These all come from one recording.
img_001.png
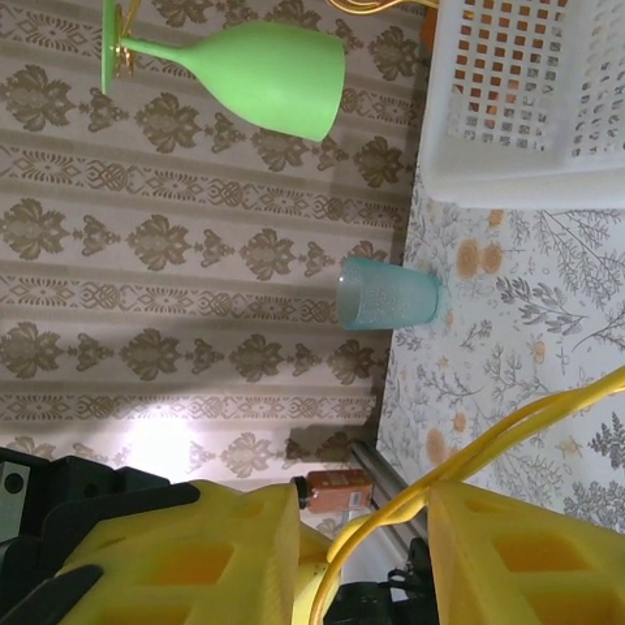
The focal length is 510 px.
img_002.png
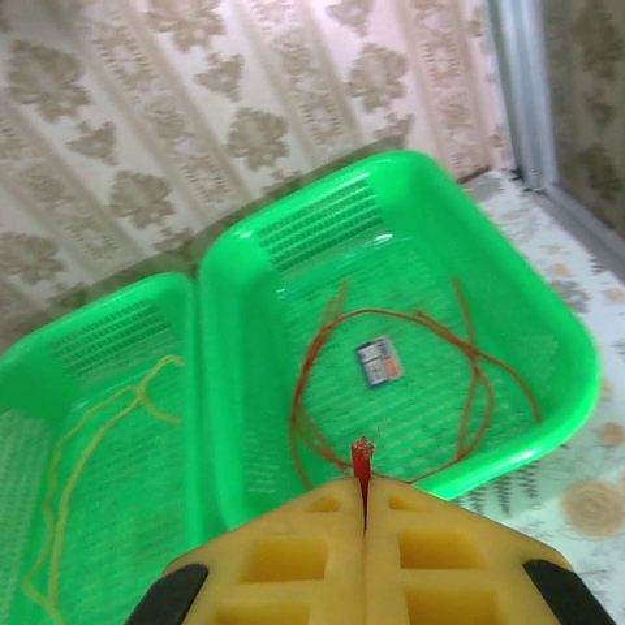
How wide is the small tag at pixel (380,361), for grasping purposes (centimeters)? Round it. About 4 cm
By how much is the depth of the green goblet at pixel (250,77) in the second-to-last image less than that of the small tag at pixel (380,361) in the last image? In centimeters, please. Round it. 11 cm
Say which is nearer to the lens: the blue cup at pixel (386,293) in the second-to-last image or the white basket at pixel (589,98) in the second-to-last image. The white basket
